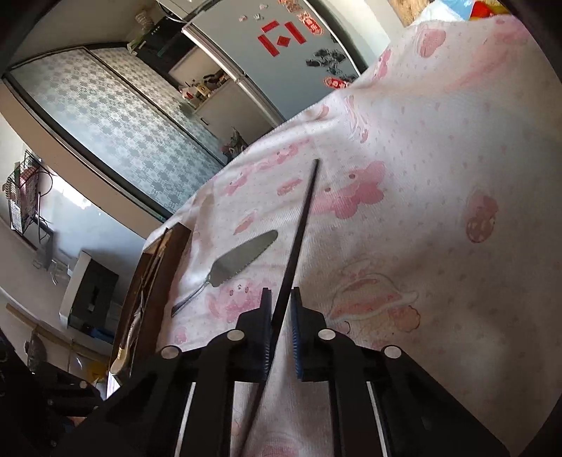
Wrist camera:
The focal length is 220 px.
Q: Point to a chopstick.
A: [300, 228]
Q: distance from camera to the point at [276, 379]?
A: Around 113 millimeters.
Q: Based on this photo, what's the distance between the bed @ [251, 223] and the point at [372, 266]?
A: No bed in view, so I can't say.
